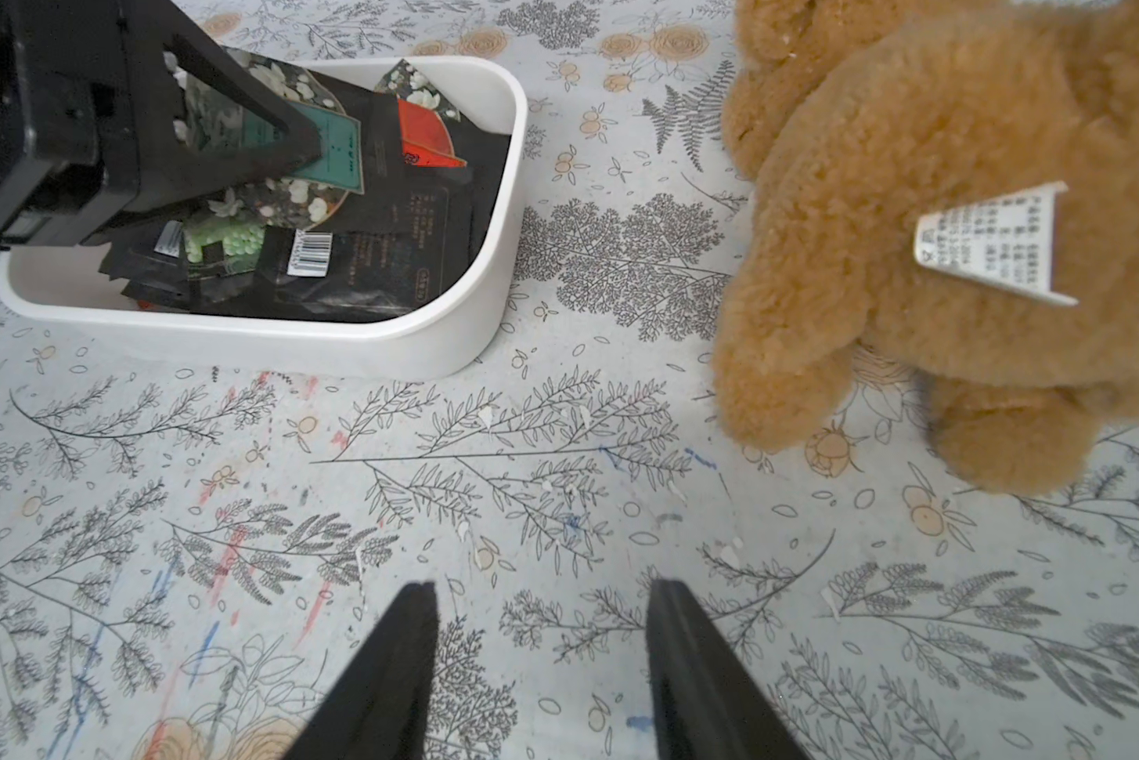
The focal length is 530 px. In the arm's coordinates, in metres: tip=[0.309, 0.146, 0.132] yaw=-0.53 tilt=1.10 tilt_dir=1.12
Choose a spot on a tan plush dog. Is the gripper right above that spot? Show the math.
Tan plush dog: pixel (976, 165)
Going straight down, the gripper lands at: (590, 668)
Offset right in the picture: about 0.102 m
Offset up in the picture: about 0.083 m
Picture right, in the arm's axes = (cos(yaw), sin(yaw)) = (cos(-0.53), sin(-0.53)) = (0.863, -0.506)
Picture up, in the arm's axes = (-sin(yaw), cos(yaw)) = (0.506, 0.863)
Move = offset right * picture right + offset up * picture up = 0.102 * (0.863, -0.506) + 0.083 * (0.506, 0.863) = (0.130, 0.020) m
Target = tip + move = (0.309, 0.146) + (0.130, 0.020) = (0.439, 0.166) m
Distance to move = sqrt(0.130^2 + 0.020^2) = 0.132 m
Lined up (within 0.02 m)? 0.132 >= 0.02, so no
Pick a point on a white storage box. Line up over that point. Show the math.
White storage box: pixel (367, 347)
Going straight down, the gripper lands at: (590, 668)
Offset right in the picture: about -0.081 m
Offset up in the picture: about 0.097 m
Picture right, in the arm's axes = (cos(yaw), sin(yaw)) = (cos(-0.53), sin(-0.53)) = (0.863, -0.506)
Picture up, in the arm's axes = (-sin(yaw), cos(yaw)) = (0.506, 0.863)
Move = offset right * picture right + offset up * picture up = -0.081 * (0.863, -0.506) + 0.097 * (0.506, 0.863) = (-0.021, 0.125) m
Target = tip + move = (0.309, 0.146) + (-0.021, 0.125) = (0.288, 0.271) m
Distance to move = sqrt((-0.021)^2 + 0.125^2) = 0.127 m
Already lined up (within 0.02 m)? 0.127 >= 0.02, so no
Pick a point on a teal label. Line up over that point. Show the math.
Teal label: pixel (334, 153)
Going straight down, the gripper lands at: (590, 668)
Offset right in the picture: about -0.099 m
Offset up in the picture: about 0.174 m
Picture right, in the arm's axes = (cos(yaw), sin(yaw)) = (cos(-0.53), sin(-0.53)) = (0.863, -0.506)
Picture up, in the arm's axes = (-sin(yaw), cos(yaw)) = (0.506, 0.863)
Move = offset right * picture right + offset up * picture up = -0.099 * (0.863, -0.506) + 0.174 * (0.506, 0.863) = (0.003, 0.200) m
Target = tip + move = (0.309, 0.146) + (0.003, 0.200) = (0.312, 0.346) m
Distance to move = sqrt(0.003^2 + 0.200^2) = 0.200 m
Already lined up (within 0.02 m)? 0.200 >= 0.02, so no
